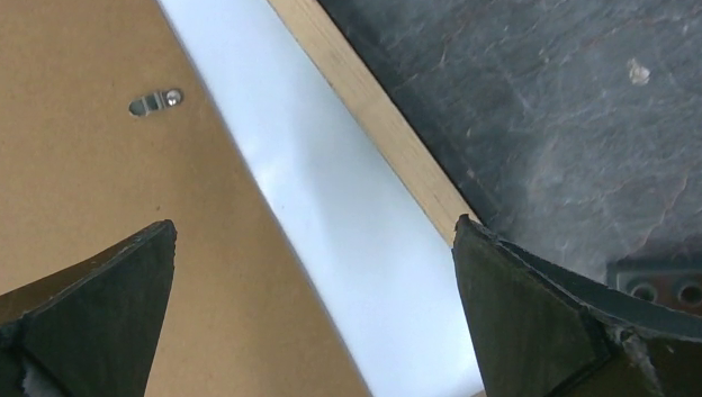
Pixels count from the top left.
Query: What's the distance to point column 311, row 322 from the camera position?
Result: About 22.8cm.
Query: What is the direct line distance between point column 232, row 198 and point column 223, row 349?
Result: About 7.5cm.
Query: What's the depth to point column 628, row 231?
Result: About 19.9cm.
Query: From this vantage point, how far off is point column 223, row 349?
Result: About 23.7cm.
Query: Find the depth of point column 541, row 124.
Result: About 19.5cm.
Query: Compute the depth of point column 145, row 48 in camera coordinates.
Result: About 21.4cm.
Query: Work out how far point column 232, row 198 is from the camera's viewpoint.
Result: About 22.2cm.
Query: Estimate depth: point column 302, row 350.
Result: About 23.1cm.
